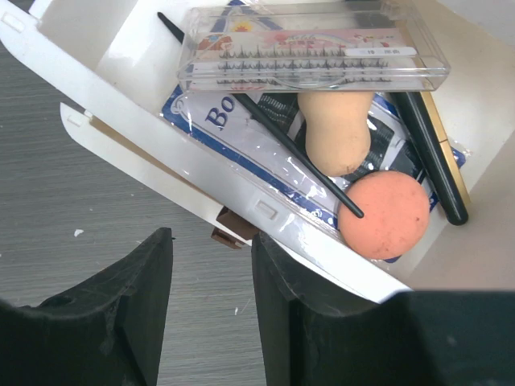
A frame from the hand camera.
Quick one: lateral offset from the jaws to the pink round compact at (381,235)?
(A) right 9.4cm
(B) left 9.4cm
(A) right 9.4cm
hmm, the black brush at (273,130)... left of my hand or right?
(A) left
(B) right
(B) right
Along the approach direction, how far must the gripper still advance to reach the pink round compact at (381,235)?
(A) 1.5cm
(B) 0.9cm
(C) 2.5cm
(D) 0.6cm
(C) 2.5cm
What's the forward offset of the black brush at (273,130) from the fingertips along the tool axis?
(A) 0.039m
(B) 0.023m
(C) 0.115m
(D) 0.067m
(D) 0.067m
